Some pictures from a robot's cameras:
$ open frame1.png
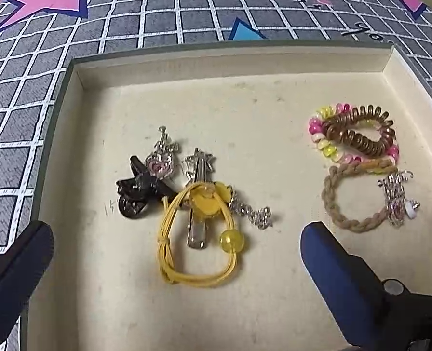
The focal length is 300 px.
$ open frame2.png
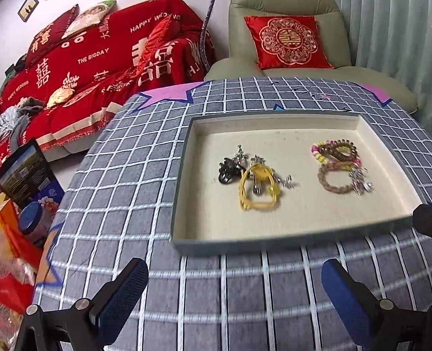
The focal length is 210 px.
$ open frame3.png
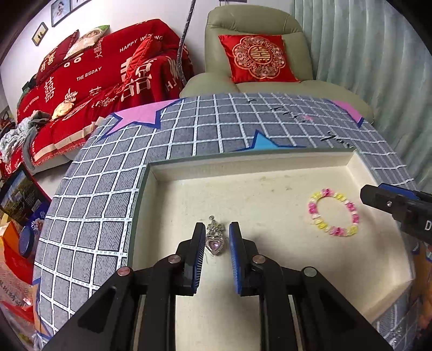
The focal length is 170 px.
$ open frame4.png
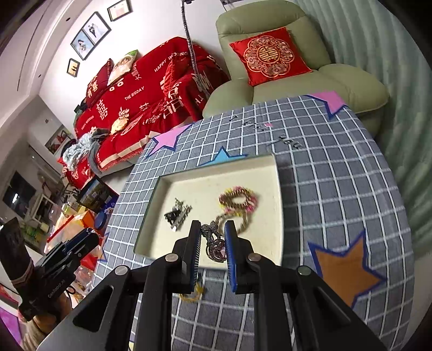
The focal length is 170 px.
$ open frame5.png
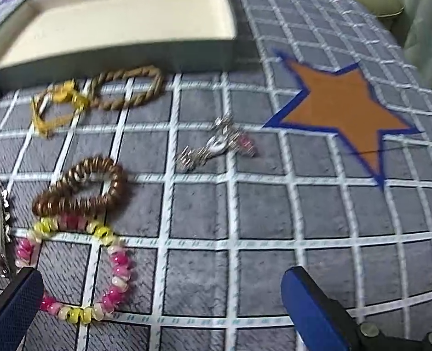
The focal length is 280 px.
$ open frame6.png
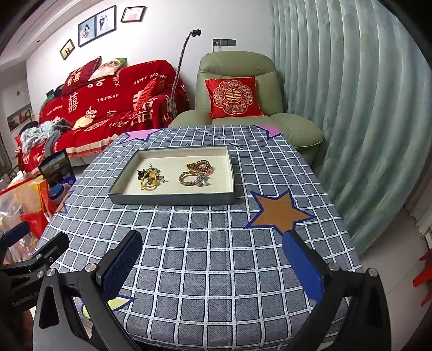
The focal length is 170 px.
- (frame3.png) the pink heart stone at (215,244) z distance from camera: 14.4 centimeters
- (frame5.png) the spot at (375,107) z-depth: 23.0 centimeters
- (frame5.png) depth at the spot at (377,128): 21.5 centimeters
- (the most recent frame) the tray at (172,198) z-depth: 33.7 centimeters
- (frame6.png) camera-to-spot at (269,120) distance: 106.7 centimeters
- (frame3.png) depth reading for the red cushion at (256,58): 71.8 centimeters
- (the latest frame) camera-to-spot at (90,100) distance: 142.4 centimeters
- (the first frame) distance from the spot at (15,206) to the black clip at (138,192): 9.2 centimeters
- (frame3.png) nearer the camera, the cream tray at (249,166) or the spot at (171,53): the cream tray at (249,166)
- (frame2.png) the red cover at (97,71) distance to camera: 129.9 centimeters
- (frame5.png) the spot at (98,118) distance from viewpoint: 20.2 centimeters
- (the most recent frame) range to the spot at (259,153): 51.5 centimeters
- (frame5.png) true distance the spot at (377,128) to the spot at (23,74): 32.0 centimeters
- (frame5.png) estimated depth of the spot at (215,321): 13.2 centimeters
